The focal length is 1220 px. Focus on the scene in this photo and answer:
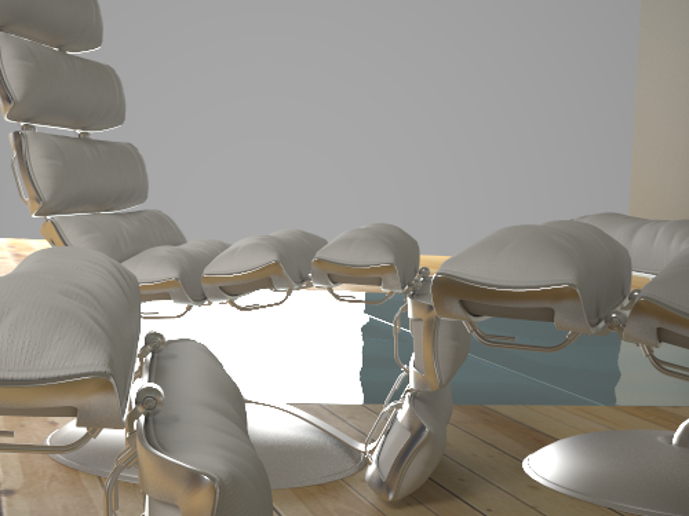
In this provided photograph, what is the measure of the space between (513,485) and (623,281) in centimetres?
66

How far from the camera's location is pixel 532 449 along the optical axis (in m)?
2.27

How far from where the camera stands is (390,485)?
70.1 inches

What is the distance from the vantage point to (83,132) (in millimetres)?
2223

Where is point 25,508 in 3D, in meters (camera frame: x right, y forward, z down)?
(-0.43, 1.66, 0.34)

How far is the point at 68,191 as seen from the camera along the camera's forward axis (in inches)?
74.1

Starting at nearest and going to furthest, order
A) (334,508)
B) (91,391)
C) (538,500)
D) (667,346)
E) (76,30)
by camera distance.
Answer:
(91,391), (334,508), (538,500), (76,30), (667,346)

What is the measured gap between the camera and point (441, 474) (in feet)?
6.66

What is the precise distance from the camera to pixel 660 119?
27.9 ft

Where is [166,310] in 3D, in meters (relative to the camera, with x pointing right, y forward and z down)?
(-0.59, 4.05, 0.17)

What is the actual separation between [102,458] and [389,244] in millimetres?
553

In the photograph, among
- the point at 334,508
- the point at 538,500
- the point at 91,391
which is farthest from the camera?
the point at 538,500

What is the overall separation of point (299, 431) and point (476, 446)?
0.39 metres

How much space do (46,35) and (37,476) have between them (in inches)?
30.6

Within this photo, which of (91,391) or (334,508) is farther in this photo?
(334,508)

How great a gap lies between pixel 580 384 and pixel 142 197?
1287 mm

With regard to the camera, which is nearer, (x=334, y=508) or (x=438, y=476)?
(x=334, y=508)

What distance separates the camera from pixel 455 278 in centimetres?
104

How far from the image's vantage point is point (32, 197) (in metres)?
1.82

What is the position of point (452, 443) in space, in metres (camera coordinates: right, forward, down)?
(0.20, 2.27, 0.34)

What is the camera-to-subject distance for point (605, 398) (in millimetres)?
2880

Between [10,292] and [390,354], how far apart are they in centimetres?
264

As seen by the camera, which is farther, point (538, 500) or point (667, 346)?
point (667, 346)
